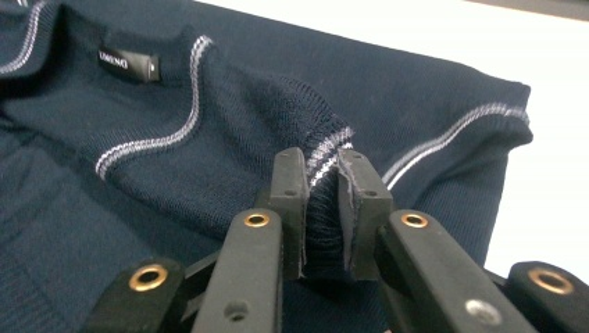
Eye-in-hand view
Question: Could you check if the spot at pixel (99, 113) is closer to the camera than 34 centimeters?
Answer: Yes.

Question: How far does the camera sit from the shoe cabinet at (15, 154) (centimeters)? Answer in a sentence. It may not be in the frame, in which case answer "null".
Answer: null

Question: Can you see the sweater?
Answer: Yes.

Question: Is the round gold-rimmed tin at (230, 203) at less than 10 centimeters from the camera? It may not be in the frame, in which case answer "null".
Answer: null

